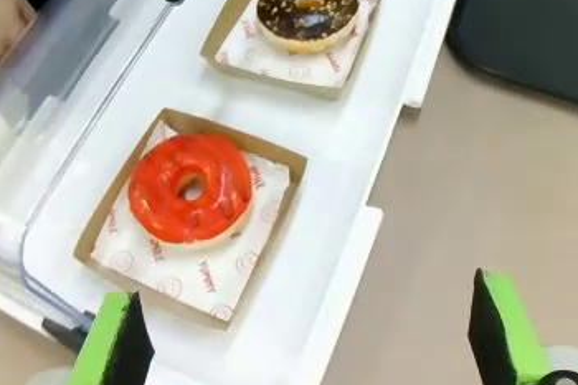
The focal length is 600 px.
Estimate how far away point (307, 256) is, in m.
0.43
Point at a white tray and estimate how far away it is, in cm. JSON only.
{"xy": [250, 375], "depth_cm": 38.9}
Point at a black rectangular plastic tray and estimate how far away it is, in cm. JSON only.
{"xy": [572, 12], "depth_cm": 54.8}
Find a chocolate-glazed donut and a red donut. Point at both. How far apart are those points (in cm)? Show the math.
Chocolate-glazed donut: at (307, 9), depth ~ 52.2 cm
Red donut: at (190, 189), depth ~ 46.4 cm
Offset across the image ~ 18.0 cm
Depth offset = 52.2 - 46.4 = 5.8 cm
Distance = sqrt(offset across the image**2 + depth offset**2) = sqrt(18.0**2 + 5.8**2) = 18.9 cm
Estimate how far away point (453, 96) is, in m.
0.51
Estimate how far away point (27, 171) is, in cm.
29.1
